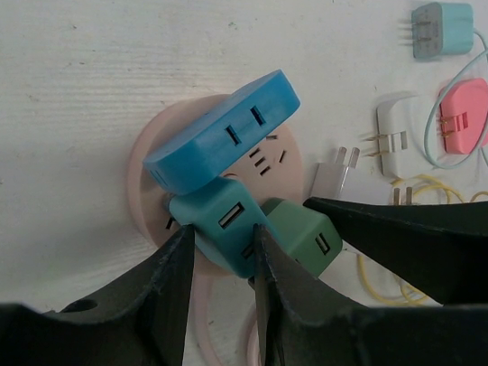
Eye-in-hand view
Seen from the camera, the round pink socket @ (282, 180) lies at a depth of 21 cm.
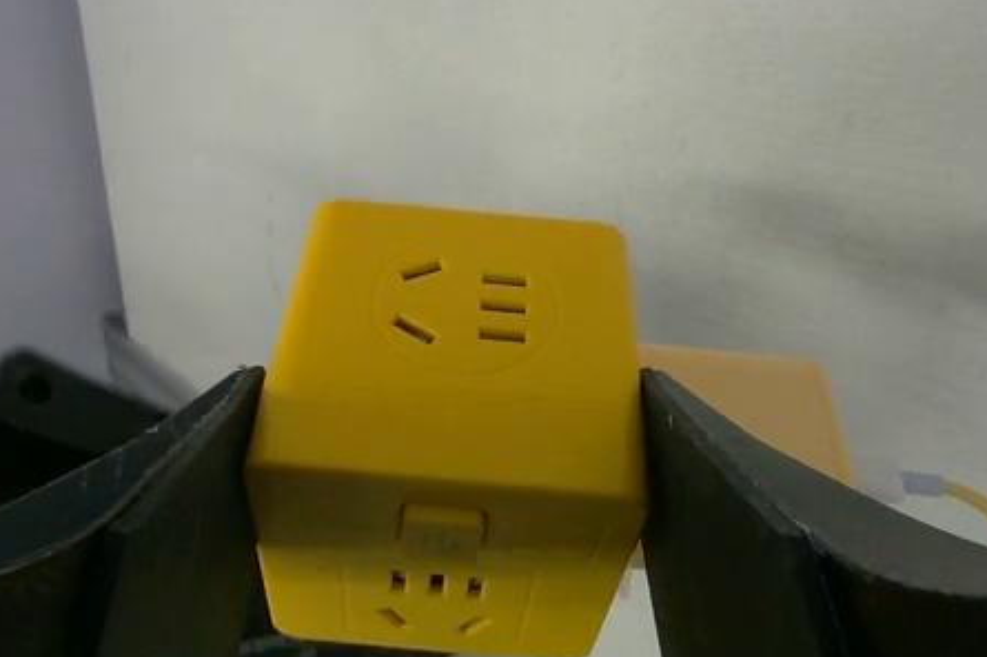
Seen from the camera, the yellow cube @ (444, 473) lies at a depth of 12 cm.
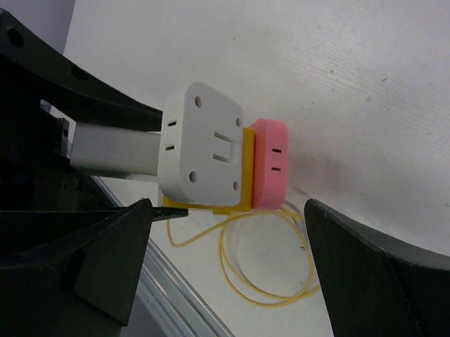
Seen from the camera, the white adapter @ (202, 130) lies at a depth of 15 cm.
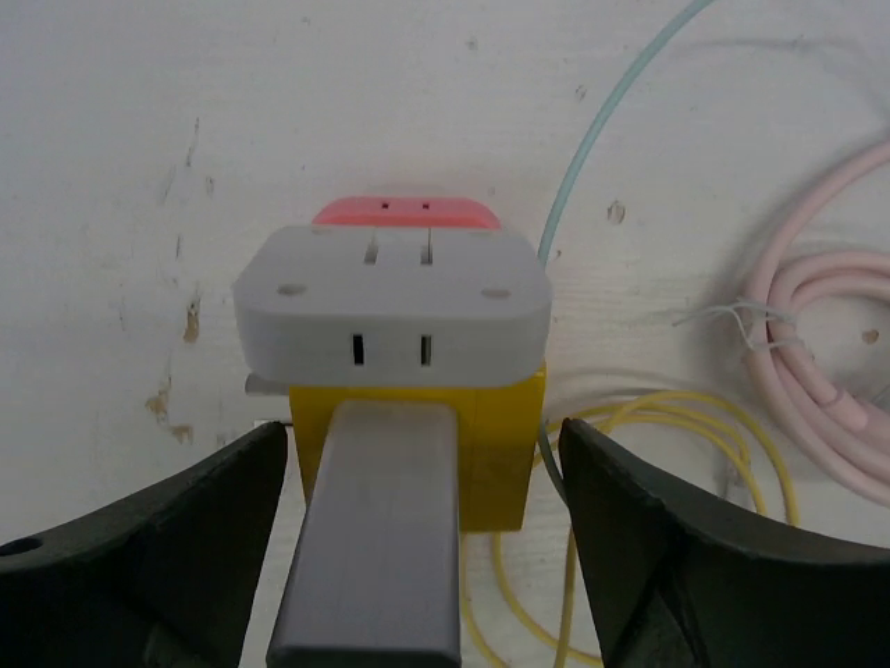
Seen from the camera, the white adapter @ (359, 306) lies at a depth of 10 cm.
